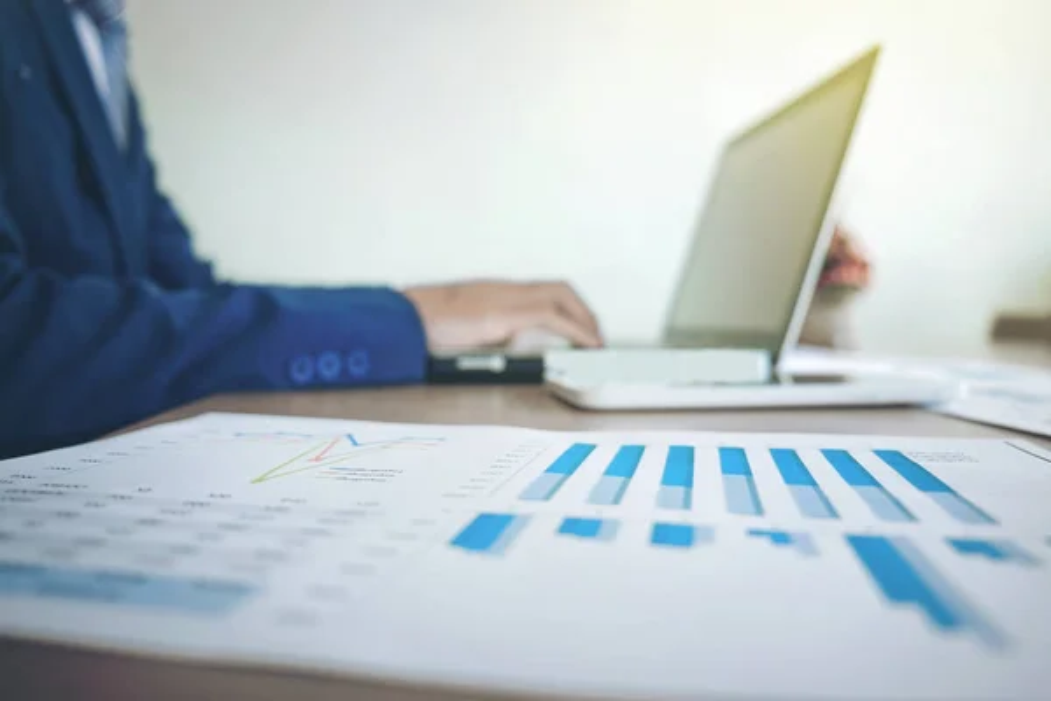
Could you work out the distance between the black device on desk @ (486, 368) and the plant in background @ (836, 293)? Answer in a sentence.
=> They're about 0.437 m apart.
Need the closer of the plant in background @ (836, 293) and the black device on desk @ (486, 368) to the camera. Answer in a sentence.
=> The black device on desk is in front.
